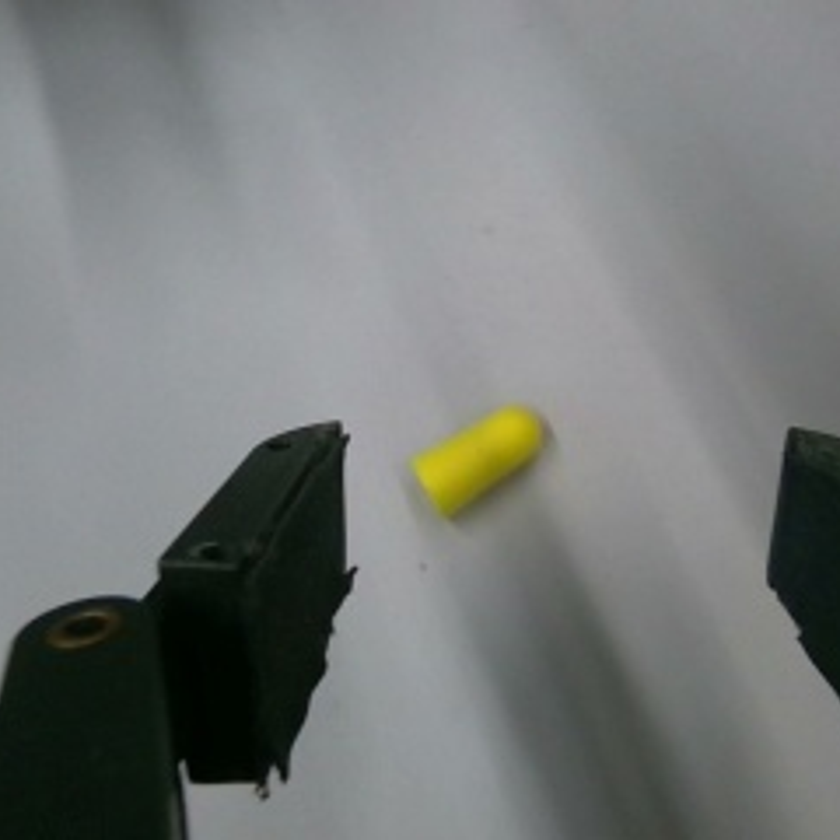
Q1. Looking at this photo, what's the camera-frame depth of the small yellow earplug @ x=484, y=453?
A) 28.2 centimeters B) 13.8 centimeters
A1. B

